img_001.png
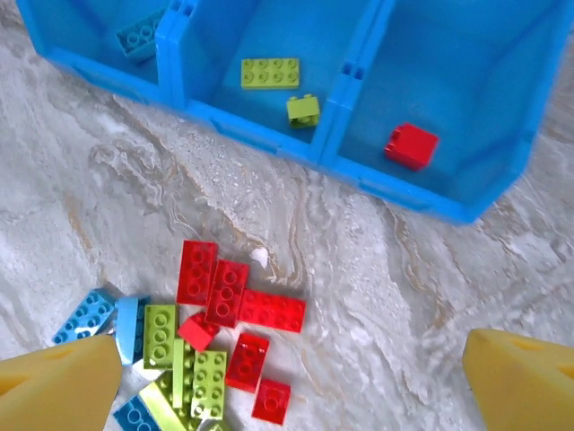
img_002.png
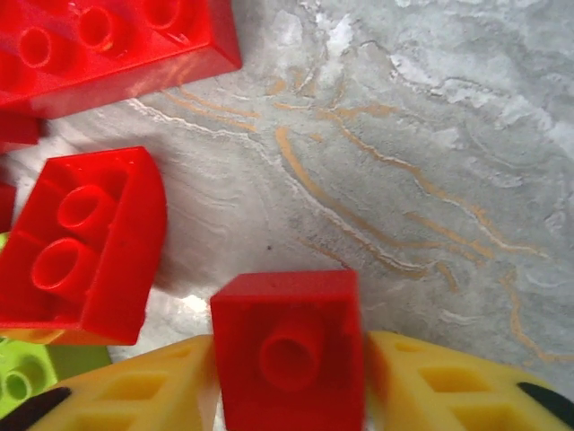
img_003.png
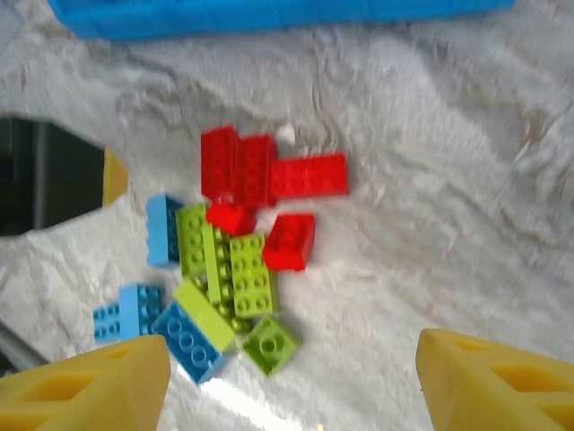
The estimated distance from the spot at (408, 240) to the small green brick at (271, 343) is 13.1 cm.
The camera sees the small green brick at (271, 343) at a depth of 26.2 cm.
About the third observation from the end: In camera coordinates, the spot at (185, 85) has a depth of 32.3 cm.
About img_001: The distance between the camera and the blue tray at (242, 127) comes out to 33.5 cm.
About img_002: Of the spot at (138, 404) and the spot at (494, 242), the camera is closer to the spot at (138, 404).
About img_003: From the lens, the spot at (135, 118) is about 39.3 cm away.
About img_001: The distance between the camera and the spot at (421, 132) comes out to 35.3 cm.
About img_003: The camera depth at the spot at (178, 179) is 35.2 cm.
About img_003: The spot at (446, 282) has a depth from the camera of 25.3 cm.
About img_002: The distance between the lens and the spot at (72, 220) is 9.0 cm.
